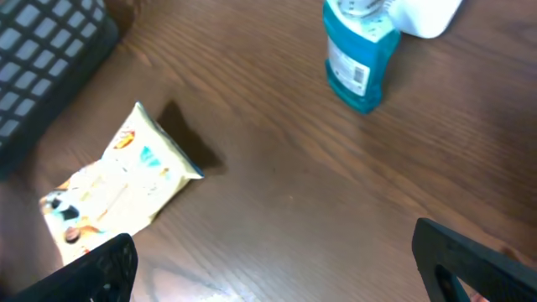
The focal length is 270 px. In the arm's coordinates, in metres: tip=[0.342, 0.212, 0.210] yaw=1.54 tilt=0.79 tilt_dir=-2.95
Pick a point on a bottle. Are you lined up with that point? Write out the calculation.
Bottle: at (364, 36)
Going straight down, the gripper lands at: (308, 246)
Gap right in the image ≈ 0.057 m
Gap up in the image ≈ 0.147 m
Image right, in the arm's axes = (cos(yaw), sin(yaw)) = (cos(1.54), sin(1.54)) = (0.031, 1.000)
Image up, in the arm's axes = (-sin(yaw), cos(yaw)) = (-1.000, 0.031)
Move = gap right × image right + gap up × image up = 0.057 × (0.031, 1.000) + 0.147 × (-1.000, 0.031) = (-0.145, 0.062) m
Target = tip + move = (0.342, 0.212) + (-0.145, 0.062) = (0.197, 0.274) m
Length of the move = √((-0.145)² + 0.062²) = 0.158 m
Lined up (within 0.02 m)? 0.158 ≥ 0.02, so no
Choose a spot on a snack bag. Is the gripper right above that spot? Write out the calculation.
Snack bag: at (105, 204)
Going straight down, the gripper lands at: (308, 246)
Gap right in the image ≈ -0.235 m
Gap up in the image ≈ 0.044 m
Image right, in the arm's axes = (cos(yaw), sin(yaw)) = (cos(1.54), sin(1.54)) = (0.031, 1.000)
Image up, in the arm's axes = (-sin(yaw), cos(yaw)) = (-1.000, 0.031)
Move = gap right × image right + gap up × image up = -0.235 × (0.031, 1.000) + 0.044 × (-1.000, 0.031) = (-0.051, -0.234) m
Target = tip + move = (0.342, 0.212) + (-0.051, -0.234) = (0.291, -0.022) m
Length of the move = √((-0.051)² + (-0.234)²) = 0.239 m
Lined up (within 0.02 m)? 0.239 ≥ 0.02, so no
